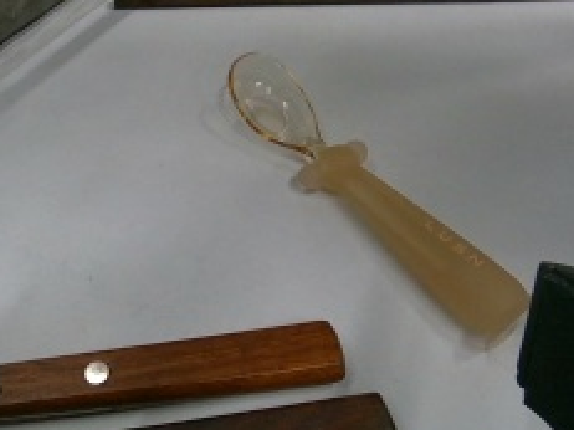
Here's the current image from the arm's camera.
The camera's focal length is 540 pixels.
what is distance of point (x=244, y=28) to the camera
0.252 m
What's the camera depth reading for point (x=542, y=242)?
0.191 m
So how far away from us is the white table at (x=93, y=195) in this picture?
0.172 m
